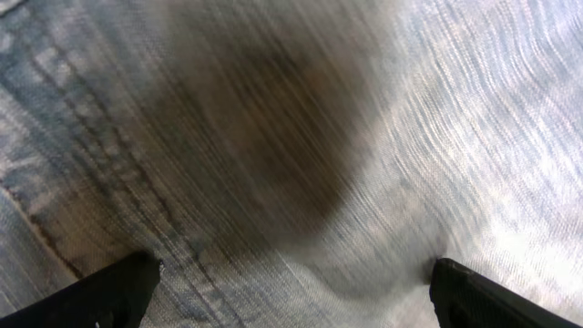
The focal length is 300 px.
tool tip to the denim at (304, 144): 4 centimetres
